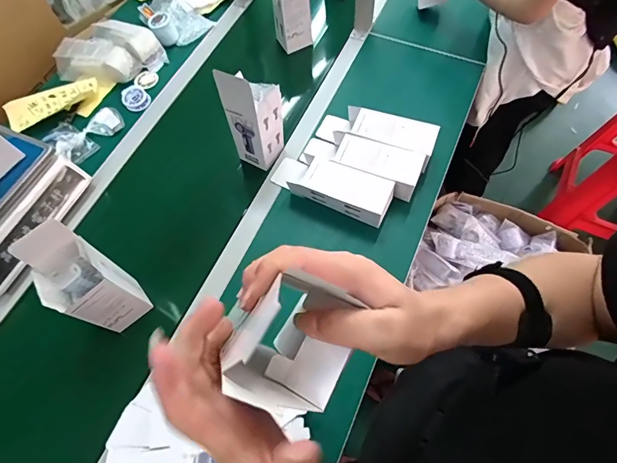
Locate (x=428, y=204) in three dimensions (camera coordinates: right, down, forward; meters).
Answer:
(0.242, -0.054, 0.786)

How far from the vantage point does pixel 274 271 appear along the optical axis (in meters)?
0.253

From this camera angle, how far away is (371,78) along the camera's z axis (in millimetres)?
995

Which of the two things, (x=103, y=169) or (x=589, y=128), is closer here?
(x=103, y=169)

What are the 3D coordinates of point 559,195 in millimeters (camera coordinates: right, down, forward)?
(868, -122, 1340)

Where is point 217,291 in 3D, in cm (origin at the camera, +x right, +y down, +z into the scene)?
(-18.1, 12.0, 77.3)

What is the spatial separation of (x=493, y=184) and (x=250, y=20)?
1187mm

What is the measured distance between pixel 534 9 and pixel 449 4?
0.219 m

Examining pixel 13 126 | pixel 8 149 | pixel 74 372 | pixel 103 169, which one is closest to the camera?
pixel 8 149

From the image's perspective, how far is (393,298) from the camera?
0.838 feet

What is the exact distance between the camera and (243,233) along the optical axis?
2.644 ft

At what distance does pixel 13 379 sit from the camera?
91.9 cm

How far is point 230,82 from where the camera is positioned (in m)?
0.634

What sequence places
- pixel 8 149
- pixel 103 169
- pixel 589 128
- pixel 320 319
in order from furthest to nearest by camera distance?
1. pixel 589 128
2. pixel 103 169
3. pixel 8 149
4. pixel 320 319

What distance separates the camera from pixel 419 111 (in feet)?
3.198

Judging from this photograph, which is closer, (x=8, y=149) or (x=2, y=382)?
(x=8, y=149)

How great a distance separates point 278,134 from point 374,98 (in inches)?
13.81

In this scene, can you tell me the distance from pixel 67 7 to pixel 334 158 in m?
1.749

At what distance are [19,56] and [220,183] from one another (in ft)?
2.157

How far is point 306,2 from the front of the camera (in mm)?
899

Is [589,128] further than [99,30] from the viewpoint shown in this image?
Yes

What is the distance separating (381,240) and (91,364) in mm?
880

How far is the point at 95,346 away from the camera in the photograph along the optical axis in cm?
108.9
